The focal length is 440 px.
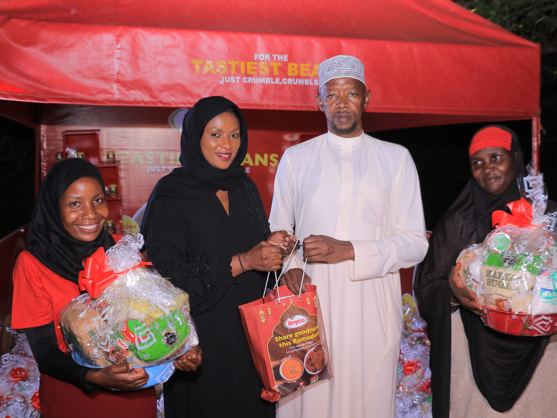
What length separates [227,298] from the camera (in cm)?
210

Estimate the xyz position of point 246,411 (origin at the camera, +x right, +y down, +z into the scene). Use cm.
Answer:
(-15, 97, 209)

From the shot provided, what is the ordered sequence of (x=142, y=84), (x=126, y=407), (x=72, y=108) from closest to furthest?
(x=126, y=407)
(x=142, y=84)
(x=72, y=108)

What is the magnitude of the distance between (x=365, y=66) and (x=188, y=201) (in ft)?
6.46

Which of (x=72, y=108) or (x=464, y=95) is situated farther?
(x=72, y=108)

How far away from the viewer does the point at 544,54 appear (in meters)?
7.73

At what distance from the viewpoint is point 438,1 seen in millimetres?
3904

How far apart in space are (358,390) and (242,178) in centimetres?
124

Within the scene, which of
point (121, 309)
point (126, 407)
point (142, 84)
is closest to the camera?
point (121, 309)

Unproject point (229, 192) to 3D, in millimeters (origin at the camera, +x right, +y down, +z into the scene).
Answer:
(-245, -83, 2237)

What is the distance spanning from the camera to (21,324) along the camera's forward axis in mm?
1742

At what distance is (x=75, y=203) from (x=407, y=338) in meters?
3.85

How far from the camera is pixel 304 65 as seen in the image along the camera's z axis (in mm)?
3294

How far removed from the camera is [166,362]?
158cm

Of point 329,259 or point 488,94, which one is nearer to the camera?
point 329,259

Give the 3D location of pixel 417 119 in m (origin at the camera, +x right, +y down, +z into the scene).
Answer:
(1.72, -1.11, 5.37)

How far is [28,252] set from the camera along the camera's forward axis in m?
1.80

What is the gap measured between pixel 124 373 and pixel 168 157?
4.65 meters

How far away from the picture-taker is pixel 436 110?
3.46 m

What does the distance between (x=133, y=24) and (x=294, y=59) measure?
3.94 feet

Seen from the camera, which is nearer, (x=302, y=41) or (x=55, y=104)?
(x=302, y=41)

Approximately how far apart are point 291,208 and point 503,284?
118 centimetres

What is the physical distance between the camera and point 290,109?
3.29m
